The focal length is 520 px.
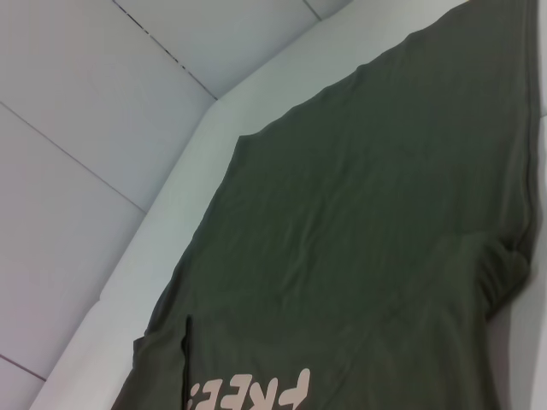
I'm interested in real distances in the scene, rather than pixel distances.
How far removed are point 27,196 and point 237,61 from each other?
21.45 inches

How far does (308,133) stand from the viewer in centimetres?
72.0

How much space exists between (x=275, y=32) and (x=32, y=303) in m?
0.716

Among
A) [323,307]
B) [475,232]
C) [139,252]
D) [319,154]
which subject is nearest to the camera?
[475,232]

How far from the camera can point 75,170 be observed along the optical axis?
1.033 m

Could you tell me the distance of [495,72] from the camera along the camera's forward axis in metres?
0.482

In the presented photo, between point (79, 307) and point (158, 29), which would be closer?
point (79, 307)

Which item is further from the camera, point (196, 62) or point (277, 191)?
point (196, 62)

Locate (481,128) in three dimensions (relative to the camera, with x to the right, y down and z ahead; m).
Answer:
(0.172, -0.067, 0.443)

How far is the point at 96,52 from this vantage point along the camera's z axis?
113.2 cm

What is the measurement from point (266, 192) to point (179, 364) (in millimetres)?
248

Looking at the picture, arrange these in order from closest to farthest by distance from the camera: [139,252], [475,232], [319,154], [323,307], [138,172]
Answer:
[475,232] → [323,307] → [319,154] → [139,252] → [138,172]

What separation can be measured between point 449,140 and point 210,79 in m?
0.913

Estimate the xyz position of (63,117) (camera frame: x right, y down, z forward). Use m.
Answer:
(-0.430, -0.180, 1.047)

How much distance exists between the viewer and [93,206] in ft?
3.405

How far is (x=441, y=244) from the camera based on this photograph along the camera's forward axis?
386 millimetres

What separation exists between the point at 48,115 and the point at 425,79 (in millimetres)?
763

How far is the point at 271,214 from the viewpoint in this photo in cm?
64.1

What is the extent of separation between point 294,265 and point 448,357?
0.226 meters

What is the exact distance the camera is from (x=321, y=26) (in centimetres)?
102.9

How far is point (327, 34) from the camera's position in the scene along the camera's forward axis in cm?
96.4

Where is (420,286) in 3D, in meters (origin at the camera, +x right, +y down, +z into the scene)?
(0.103, 0.057, 0.374)

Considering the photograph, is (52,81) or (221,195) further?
(52,81)
